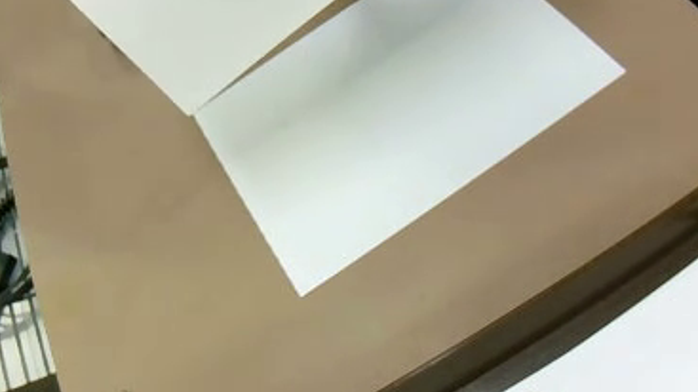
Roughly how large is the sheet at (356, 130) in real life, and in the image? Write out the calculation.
Actual span ≈ 29.1 cm
Opposite edges: (248, 205), (542, 2)
Apparent span = √((542 - 248)² + (205 - 2)²) = 357 px
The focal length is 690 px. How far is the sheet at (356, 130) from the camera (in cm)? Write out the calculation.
Distance = focal length × actual span / apparent span = 690 × 29.1 / 357 = 56.2 cm
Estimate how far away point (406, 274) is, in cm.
46.6
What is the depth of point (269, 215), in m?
0.52
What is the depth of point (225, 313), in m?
0.50
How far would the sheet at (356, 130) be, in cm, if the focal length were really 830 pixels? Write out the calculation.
Distance = focal length × actual span / apparent span = 830 × 29.1 / 357 = 67.7 cm
